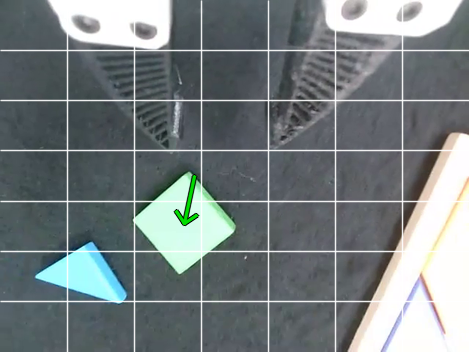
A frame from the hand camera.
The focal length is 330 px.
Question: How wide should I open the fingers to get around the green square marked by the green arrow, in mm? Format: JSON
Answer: {"result_mm": 37}

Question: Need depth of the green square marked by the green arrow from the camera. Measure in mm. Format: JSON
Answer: {"result_mm": 156}

